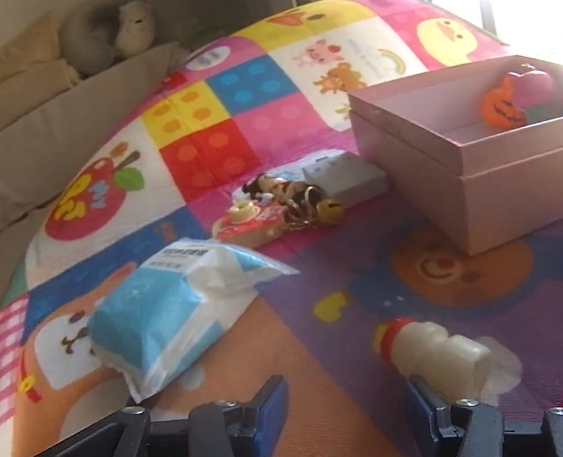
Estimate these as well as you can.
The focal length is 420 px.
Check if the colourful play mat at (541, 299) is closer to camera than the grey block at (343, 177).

yes

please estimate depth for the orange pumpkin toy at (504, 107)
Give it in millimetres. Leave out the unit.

352

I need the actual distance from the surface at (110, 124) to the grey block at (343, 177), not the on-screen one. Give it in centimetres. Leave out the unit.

100.5

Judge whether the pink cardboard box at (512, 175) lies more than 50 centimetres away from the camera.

no

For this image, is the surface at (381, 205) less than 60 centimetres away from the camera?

yes

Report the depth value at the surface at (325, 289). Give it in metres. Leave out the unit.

0.247

